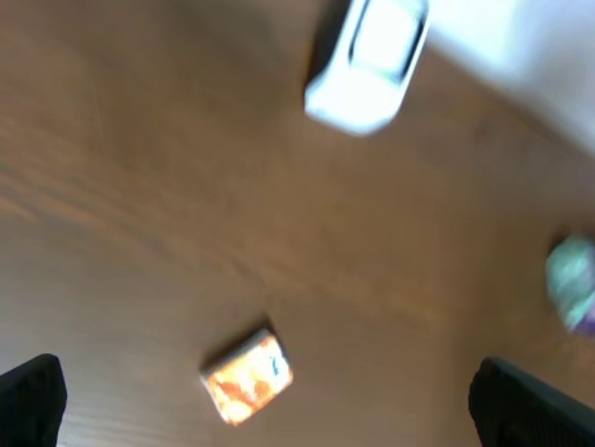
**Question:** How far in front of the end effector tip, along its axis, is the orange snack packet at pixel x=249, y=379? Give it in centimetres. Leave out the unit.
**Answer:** 21.5

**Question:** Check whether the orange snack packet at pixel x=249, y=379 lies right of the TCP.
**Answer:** no

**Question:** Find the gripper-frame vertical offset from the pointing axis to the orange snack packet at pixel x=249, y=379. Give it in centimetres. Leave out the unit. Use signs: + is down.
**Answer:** 21.8

